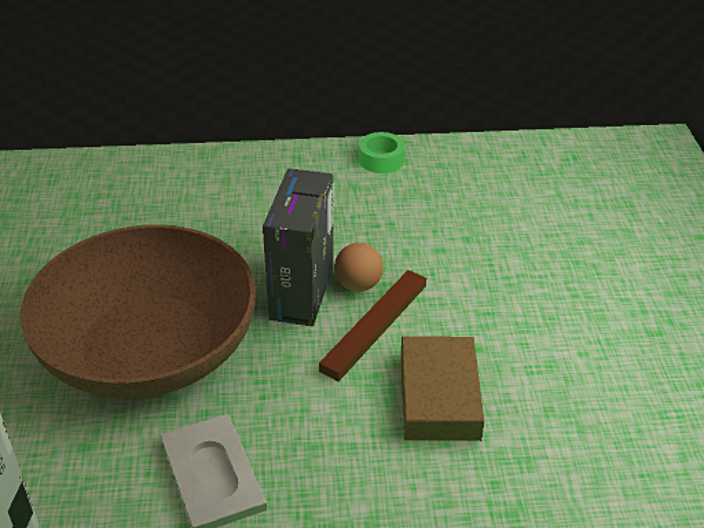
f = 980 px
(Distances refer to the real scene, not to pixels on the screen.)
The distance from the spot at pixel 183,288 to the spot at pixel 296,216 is 13.9 cm.
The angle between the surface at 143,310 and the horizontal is 0 deg.
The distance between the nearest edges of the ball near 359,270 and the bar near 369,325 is 1.1 cm.
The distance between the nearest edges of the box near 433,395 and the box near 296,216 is 7.9 cm.
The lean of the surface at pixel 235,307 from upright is 42 deg.
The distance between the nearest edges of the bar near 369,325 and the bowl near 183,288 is 6.3 cm.
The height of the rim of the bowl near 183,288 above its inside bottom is 4.8 cm.
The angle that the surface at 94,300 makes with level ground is 36 deg.
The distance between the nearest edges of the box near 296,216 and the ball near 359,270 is 0.6 cm.
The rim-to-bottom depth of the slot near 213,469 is 0.7 cm.
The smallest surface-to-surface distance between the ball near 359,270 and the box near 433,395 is 7.1 cm.
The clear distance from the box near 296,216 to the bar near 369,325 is 3.3 cm.
